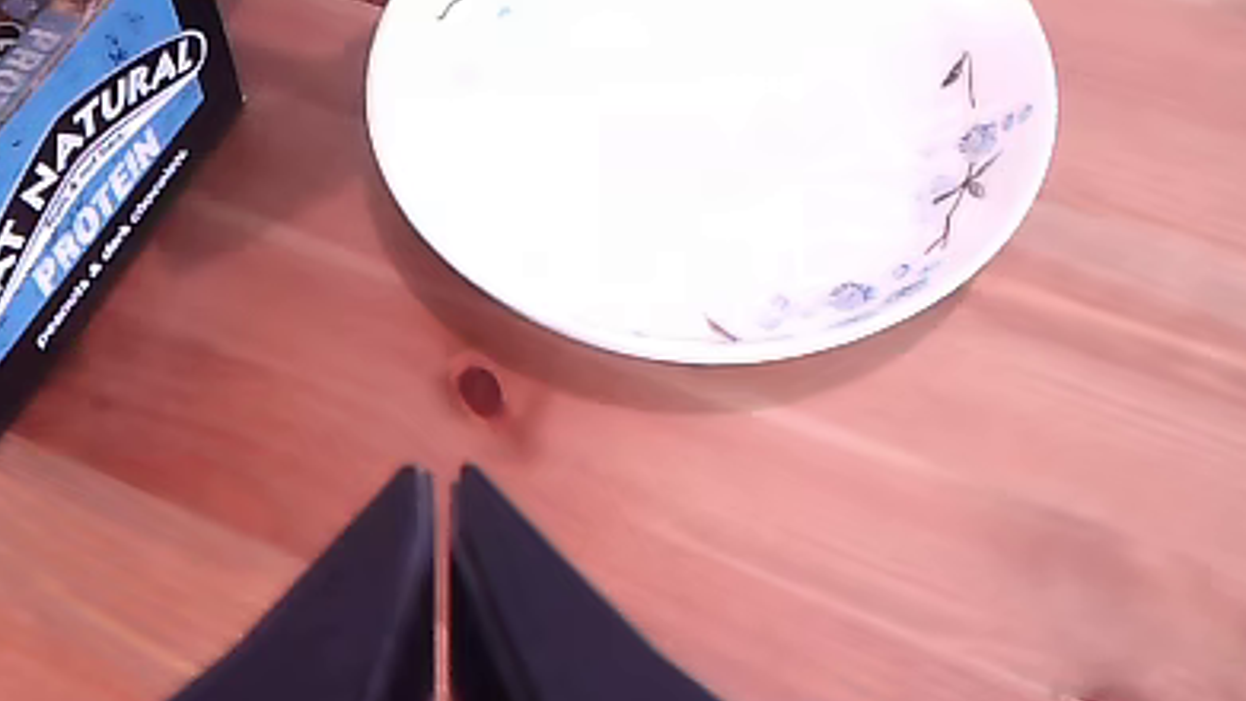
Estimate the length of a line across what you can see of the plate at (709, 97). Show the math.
Actual size ≈ 19.6 cm
Opposite edges: (368, 101), (1056, 101)
Apparent size = 1056 - 368 = 688 px
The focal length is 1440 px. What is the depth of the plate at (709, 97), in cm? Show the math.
Depth = focal length · actual size / apparent size = 1440 · 19.6 / 688 = 41.0 cm
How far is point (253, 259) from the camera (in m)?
0.445
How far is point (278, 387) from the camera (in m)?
0.418
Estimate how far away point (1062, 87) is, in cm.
45.2
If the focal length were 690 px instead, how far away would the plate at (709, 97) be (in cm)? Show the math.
Depth = focal length · actual size / apparent size = 690 · 19.6 / 688 = 19.7 cm
